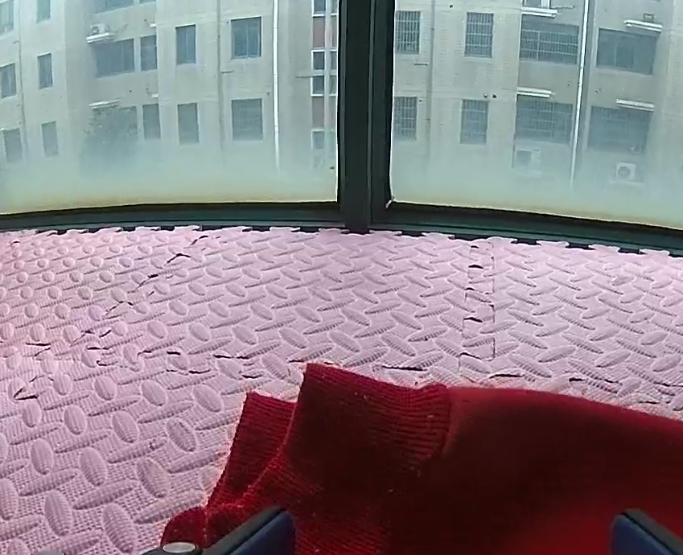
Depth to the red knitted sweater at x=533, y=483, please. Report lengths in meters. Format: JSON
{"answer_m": 0.165}
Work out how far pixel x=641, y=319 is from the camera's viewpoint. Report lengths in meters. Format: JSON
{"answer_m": 0.418}
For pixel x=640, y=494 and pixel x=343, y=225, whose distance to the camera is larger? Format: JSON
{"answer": "pixel x=343, y=225"}
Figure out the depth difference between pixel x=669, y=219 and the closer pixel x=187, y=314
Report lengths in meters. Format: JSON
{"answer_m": 0.150}
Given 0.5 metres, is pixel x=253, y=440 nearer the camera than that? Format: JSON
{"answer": true}
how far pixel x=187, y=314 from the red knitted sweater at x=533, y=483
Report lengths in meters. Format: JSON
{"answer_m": 0.345}
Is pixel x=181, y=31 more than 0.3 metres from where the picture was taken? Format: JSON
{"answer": true}
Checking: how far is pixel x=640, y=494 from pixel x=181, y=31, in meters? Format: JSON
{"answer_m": 0.693}
